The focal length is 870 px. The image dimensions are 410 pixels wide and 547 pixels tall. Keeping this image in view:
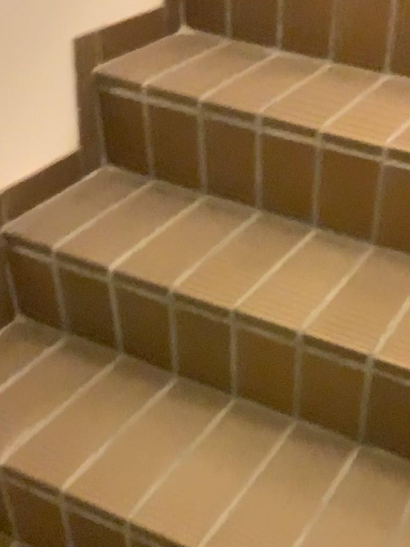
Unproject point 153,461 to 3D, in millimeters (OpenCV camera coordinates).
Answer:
(-74, 266, 1218)

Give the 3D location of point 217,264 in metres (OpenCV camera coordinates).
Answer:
(0.02, -0.01, 1.36)

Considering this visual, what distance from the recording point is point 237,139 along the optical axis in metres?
1.45

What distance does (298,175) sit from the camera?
142 cm

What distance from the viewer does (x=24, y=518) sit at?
1263 millimetres

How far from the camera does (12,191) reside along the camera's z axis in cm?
143

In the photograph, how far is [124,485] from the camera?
1.17 m

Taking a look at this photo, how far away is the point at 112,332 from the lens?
1424 mm

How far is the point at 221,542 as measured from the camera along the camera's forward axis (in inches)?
43.1

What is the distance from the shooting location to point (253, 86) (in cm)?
149

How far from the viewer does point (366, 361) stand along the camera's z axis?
1.17 m

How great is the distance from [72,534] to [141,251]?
44cm

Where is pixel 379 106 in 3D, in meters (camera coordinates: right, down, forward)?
(0.29, -0.28, 1.47)

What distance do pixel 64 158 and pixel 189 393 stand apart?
0.48 metres

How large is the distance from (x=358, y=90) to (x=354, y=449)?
0.63 m
